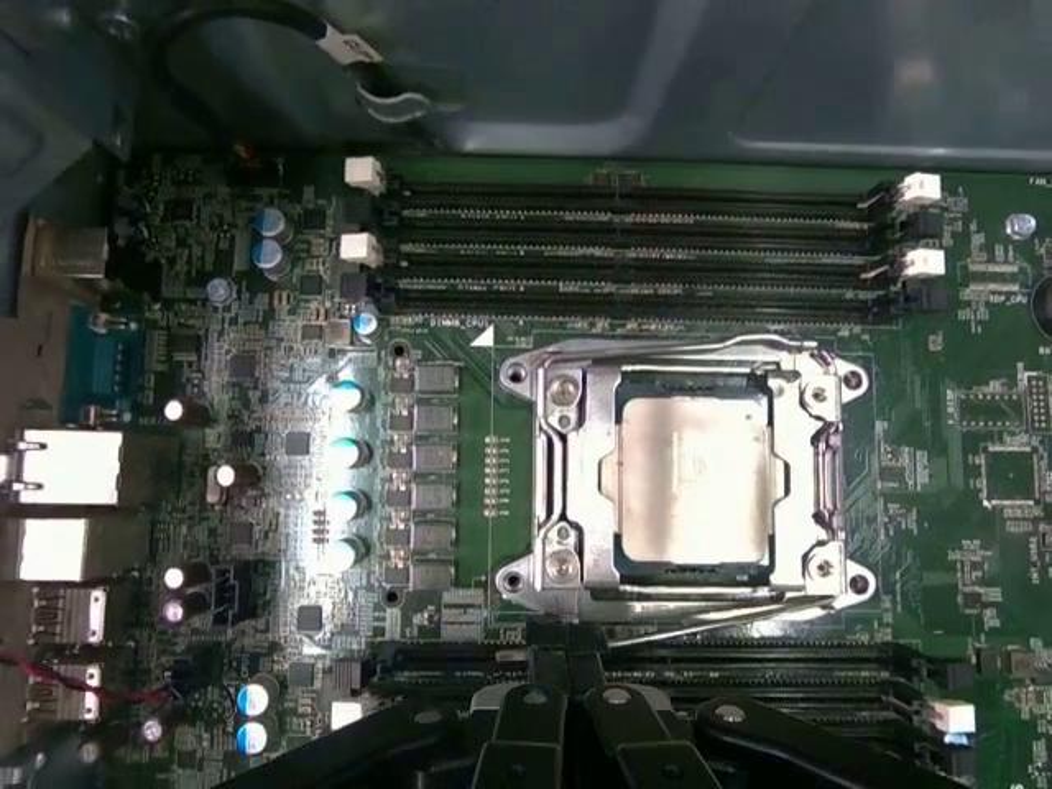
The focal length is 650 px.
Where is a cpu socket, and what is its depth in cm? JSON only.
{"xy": [687, 475], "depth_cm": 17.2}
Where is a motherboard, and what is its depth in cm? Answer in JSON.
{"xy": [436, 401], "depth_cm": 18.0}
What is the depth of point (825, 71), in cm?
15.0
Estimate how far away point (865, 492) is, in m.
0.18
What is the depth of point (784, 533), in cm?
17.3
